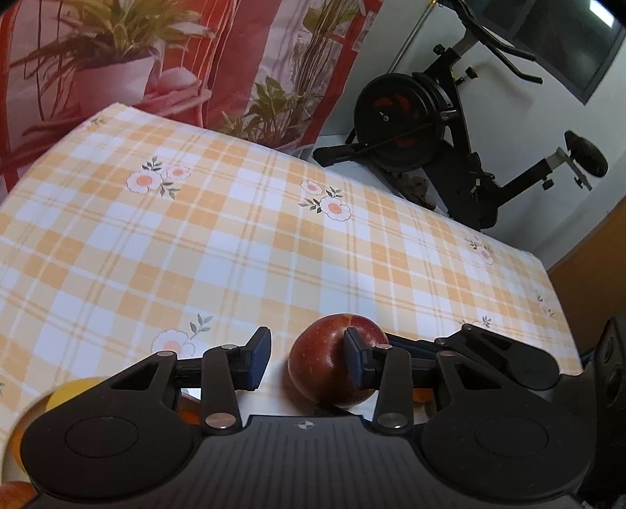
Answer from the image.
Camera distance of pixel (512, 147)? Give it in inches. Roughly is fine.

40 inches.

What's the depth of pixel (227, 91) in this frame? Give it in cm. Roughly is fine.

53 centimeters.

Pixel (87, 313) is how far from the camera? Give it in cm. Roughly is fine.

17 centimeters.

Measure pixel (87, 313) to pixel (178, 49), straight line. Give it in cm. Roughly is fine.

44 centimeters.

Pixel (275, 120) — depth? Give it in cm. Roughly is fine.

71 centimeters.

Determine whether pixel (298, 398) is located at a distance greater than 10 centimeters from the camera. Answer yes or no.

Yes.

